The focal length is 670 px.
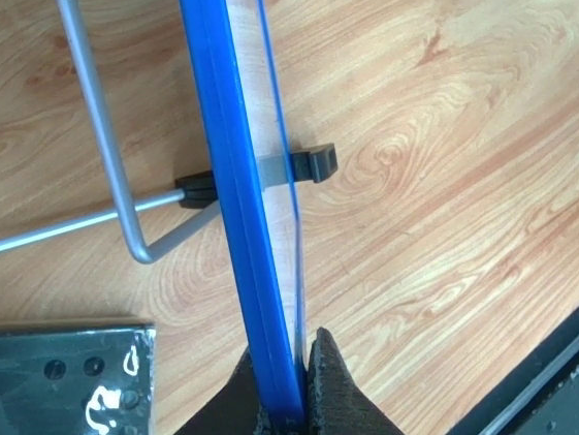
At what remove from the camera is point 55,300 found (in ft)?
0.876

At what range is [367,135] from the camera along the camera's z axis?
0.346 meters

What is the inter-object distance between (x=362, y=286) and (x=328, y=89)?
0.334ft

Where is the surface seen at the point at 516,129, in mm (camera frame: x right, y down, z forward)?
(136, -52, 404)

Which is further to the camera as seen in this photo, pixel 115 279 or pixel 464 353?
pixel 464 353

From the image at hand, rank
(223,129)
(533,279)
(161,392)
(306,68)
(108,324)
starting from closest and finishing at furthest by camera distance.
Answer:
1. (223,129)
2. (108,324)
3. (161,392)
4. (306,68)
5. (533,279)

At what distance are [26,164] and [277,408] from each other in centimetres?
19.7

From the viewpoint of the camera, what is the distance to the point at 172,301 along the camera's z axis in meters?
0.294

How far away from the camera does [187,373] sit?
0.982 feet

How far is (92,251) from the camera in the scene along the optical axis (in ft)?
0.898

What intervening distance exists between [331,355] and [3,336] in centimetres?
16.7

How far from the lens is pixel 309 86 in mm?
325

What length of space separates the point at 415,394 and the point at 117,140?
21.6 cm

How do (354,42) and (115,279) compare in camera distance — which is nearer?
(115,279)

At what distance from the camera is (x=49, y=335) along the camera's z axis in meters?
0.253

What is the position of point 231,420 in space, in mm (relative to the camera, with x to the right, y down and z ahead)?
(-8, 28, 92)

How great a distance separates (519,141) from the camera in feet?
1.335

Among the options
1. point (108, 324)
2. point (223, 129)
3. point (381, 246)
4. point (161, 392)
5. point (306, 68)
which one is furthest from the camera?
point (381, 246)

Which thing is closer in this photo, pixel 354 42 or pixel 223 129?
pixel 223 129

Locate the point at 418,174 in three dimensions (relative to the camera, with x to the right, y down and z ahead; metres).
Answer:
(0.070, -0.023, 0.366)

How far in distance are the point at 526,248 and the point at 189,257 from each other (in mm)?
227

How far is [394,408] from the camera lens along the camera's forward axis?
36.7 centimetres

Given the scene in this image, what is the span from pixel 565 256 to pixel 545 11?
155 mm
